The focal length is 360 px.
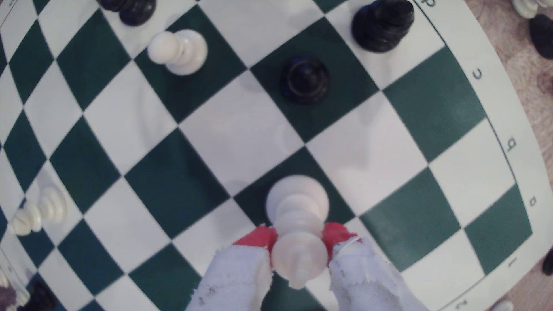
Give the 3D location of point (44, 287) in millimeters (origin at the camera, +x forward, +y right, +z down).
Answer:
(159, -160, 82)

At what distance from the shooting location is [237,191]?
0.142 m

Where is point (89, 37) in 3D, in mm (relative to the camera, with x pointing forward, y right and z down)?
(129, -94, -58)

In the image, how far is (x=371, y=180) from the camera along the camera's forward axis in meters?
0.140

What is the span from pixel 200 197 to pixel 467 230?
0.120 meters

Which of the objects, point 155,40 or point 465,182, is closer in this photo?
point 155,40

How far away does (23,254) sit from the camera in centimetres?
15.7

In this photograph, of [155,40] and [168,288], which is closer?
[155,40]

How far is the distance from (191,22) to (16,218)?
12.0 cm

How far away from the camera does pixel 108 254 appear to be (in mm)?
151

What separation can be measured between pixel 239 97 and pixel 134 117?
47 millimetres

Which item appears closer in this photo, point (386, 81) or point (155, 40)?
point (155, 40)

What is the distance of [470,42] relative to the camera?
126mm

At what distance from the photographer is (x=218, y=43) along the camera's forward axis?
0.426 ft

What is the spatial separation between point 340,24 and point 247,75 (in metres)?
0.041

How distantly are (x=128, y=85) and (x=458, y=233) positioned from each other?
16.0cm

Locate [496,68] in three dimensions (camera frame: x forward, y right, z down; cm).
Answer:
(12.8, 9.2, -4.2)

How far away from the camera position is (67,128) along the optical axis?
0.455 ft

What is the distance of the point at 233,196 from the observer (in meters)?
0.143

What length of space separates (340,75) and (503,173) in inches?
3.49

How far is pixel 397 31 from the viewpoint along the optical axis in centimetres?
9.9
